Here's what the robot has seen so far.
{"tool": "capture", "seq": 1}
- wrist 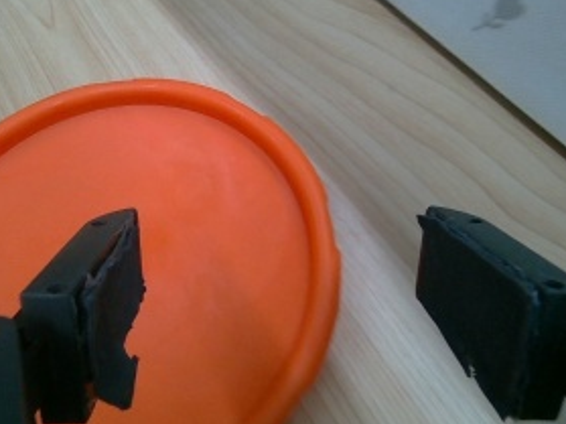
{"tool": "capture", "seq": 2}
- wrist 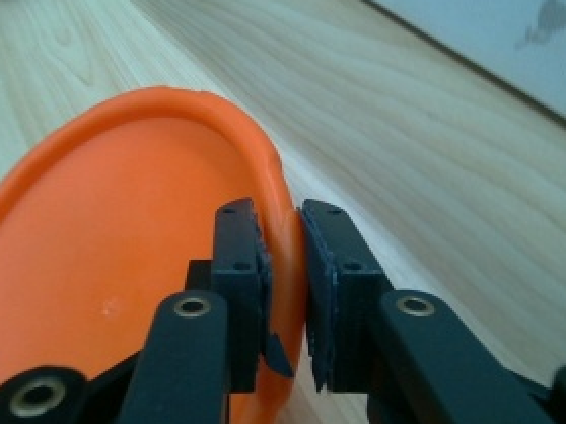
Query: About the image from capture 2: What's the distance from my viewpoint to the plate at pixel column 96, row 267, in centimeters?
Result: 15.4 centimetres
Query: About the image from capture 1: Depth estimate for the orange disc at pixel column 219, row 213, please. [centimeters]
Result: 15.5 centimetres
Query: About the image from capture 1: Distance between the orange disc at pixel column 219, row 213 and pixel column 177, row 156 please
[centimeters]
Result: 2.8 centimetres
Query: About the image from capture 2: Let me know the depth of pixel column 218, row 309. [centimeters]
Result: 6.7 centimetres
